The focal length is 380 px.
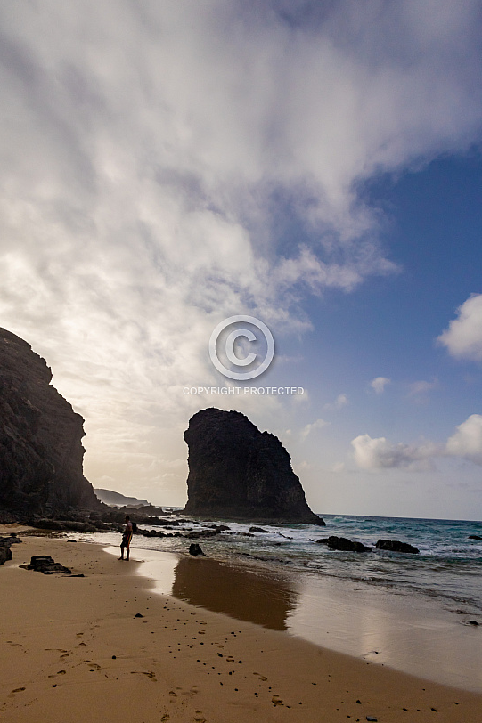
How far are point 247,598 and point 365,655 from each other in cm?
545

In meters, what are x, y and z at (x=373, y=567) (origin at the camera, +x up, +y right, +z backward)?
(-12.26, 7.89, -22.61)

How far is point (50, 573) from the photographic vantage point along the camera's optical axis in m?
12.7

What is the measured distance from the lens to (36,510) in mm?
46317

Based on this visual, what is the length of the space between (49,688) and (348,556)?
27.7 meters

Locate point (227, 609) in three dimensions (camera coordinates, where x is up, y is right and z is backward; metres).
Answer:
(-6.97, -0.37, -10.75)

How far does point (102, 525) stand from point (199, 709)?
40727mm

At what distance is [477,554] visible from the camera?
32.0 metres

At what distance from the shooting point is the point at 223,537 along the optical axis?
41.4 m

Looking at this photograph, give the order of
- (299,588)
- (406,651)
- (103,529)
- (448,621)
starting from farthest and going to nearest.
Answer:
(103,529) → (299,588) → (448,621) → (406,651)

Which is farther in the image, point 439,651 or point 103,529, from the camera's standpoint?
point 103,529

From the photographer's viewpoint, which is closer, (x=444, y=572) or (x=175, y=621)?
(x=175, y=621)

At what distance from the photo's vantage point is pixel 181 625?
8440mm

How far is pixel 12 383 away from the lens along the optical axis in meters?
51.2

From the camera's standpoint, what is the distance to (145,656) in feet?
20.5

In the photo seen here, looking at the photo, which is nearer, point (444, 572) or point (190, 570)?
point (190, 570)

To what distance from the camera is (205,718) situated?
4532mm

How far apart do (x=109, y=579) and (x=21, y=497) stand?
38.9 metres

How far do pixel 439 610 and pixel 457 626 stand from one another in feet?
6.76

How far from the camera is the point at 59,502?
186 feet

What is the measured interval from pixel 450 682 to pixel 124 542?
16155mm

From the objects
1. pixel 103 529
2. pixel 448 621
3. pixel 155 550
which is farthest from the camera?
pixel 103 529

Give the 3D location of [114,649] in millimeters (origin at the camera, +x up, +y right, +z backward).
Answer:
(-4807, -2106, -6407)
